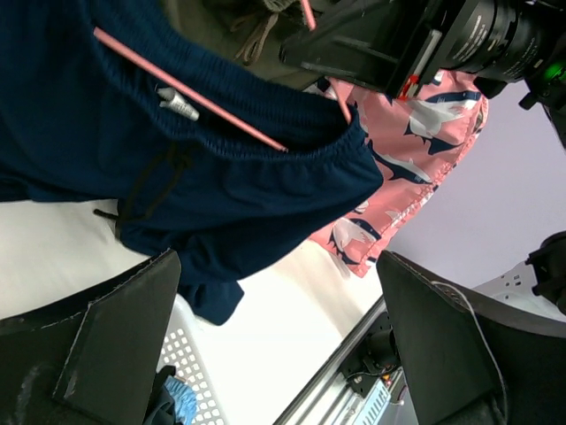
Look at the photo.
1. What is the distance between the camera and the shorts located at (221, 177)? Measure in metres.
0.337 m.
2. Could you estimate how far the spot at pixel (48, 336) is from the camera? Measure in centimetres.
6.6 cm.
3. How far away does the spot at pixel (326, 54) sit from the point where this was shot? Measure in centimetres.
23.7 cm.
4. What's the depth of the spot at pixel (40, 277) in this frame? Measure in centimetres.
39.8 cm.
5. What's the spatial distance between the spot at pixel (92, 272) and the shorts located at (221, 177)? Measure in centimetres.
23.4 cm.
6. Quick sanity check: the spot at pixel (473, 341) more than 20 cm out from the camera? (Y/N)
N.
